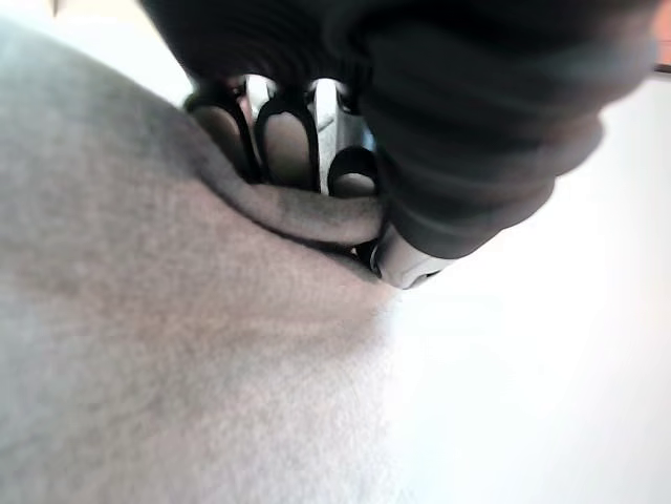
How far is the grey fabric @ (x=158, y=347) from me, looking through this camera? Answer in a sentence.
From the viewpoint of this photo, the grey fabric @ (x=158, y=347) is 105 mm away.
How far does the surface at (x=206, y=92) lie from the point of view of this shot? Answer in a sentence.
Relative to the camera, the surface at (x=206, y=92) sits at a depth of 79 mm.
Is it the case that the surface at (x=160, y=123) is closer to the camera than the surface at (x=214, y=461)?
yes
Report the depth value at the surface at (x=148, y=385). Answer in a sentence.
The surface at (x=148, y=385) has a depth from the camera of 103 mm.
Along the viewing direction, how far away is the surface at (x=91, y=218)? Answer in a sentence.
The surface at (x=91, y=218) is at a depth of 84 mm.
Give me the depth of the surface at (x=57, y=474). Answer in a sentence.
Judging by eye, the surface at (x=57, y=474) is 86 mm from the camera.
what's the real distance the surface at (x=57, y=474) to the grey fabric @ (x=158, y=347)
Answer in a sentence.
distance from the surface at (x=57, y=474) to the grey fabric @ (x=158, y=347) is roughly 40 mm
